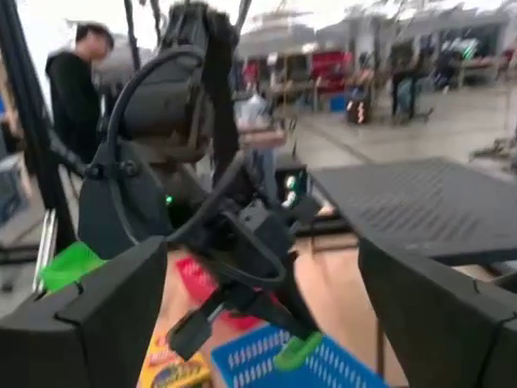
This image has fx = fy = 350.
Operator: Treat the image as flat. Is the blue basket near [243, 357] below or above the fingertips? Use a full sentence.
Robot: The blue basket near [243, 357] appears below the fingertips in the image.
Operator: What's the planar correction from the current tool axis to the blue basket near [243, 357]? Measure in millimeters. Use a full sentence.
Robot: To center the blue basket near [243, 357] on the tool axis, the gripper moves 1 mm left and 235 mm down.
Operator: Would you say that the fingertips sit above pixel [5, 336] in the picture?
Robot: Yes.
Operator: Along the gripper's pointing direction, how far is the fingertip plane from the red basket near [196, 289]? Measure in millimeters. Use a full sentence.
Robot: The fingertips would draw level with the red basket near [196, 289] after a forward move of 334 mm.
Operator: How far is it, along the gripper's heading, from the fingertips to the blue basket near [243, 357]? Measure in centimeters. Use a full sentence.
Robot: The forward distance from the fingertips along the gripper's pointing direction to the blue basket near [243, 357] is 18.4 cm.
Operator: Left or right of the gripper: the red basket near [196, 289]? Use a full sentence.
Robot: Horizontally, the red basket near [196, 289] is offset from the gripper to the left.
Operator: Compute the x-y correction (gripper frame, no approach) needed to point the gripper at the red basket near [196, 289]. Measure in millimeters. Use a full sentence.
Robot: To center the red basket near [196, 289] on the tool axis, the gripper moves 67 mm left and 259 mm down.
